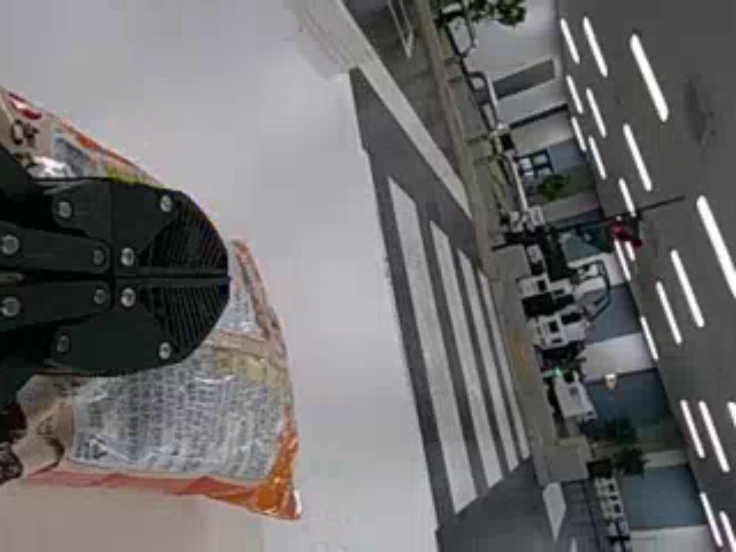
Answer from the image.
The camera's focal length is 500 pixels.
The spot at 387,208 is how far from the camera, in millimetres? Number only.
3366
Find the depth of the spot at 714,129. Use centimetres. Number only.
483.9
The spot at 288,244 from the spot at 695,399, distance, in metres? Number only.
11.449
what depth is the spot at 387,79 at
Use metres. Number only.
4.459
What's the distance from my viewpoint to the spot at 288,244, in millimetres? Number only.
441
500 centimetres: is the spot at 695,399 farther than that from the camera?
Yes.
